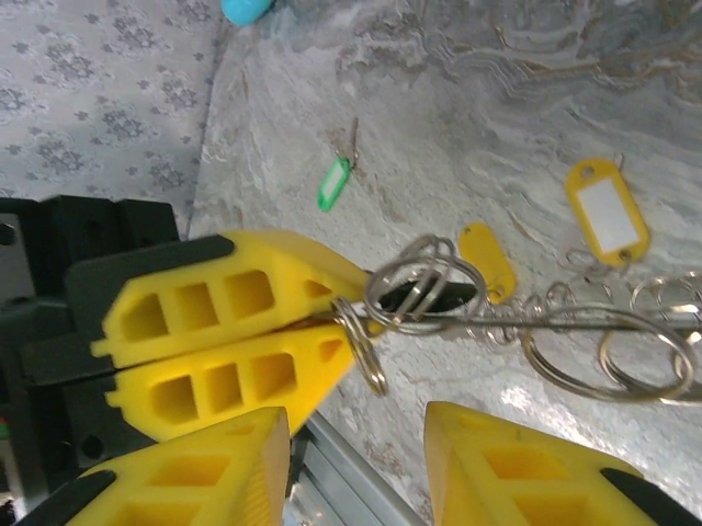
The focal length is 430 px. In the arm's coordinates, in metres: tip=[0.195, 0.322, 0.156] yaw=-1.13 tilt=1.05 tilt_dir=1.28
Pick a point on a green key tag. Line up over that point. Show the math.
Green key tag: pixel (337, 175)
Spot straight below the gripper: (619, 380)
Gap right in the image ~ -0.182 m
Gap up in the image ~ 0.147 m
Image right, in the arm's axes = (cos(yaw), sin(yaw)) = (cos(-1.13), sin(-1.13)) = (0.427, -0.904)
Image up, in the arm's axes = (-sin(yaw), cos(yaw)) = (0.904, 0.427)
Move = gap right * image right + gap up * image up = -0.182 * (0.427, -0.904) + 0.147 * (0.904, 0.427) = (0.055, 0.227) m
New position = tip + move = (0.195, 0.322) + (0.055, 0.227) = (0.250, 0.549) m
Length of the move = sqrt(0.055**2 + 0.227**2) = 0.234 m
Already lined up (within 0.02 m)? 0.234 >= 0.02, so no
